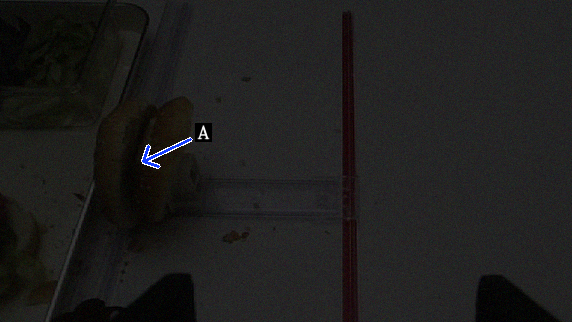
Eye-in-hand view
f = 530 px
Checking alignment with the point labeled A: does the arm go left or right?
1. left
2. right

1

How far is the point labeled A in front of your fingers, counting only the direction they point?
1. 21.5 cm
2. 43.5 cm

1

